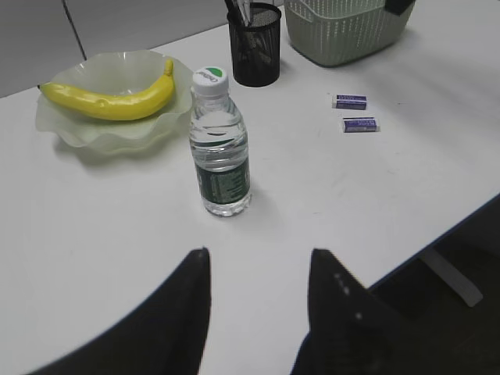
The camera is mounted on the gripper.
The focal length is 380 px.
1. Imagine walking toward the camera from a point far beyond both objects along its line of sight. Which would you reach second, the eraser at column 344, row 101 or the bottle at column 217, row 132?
the bottle
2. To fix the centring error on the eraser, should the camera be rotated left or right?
right
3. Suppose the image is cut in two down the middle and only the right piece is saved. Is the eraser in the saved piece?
yes
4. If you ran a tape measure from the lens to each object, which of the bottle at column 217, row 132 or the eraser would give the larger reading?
the eraser
